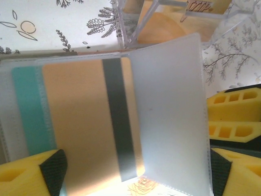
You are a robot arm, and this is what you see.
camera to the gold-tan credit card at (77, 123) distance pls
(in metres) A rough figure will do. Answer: Around 0.10m.
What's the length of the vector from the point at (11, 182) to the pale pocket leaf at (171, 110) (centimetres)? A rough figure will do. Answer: About 8cm, straight-line.
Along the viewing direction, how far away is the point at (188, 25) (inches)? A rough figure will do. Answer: About 5in.
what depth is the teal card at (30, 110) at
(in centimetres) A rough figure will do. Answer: Its depth is about 9cm.
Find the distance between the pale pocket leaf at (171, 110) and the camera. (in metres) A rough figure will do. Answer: Roughly 0.09m from the viewpoint.
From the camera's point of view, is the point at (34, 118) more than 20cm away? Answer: no
